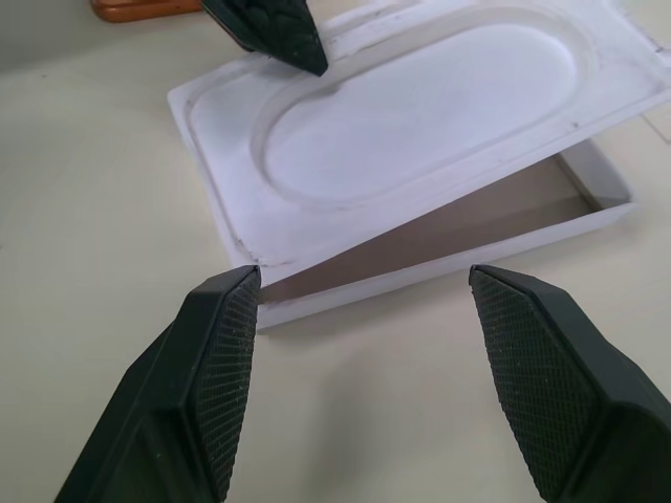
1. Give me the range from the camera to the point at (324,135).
15.6cm
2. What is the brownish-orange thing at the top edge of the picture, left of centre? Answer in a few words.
Part of a brownish-orange object with a rounded end, mostly out of view
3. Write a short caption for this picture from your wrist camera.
Gripper above a white box with its lid askew
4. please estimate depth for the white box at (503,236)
18.1cm
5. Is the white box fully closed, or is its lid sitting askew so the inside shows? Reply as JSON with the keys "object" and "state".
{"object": "white box", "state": "partly open, lid askew"}
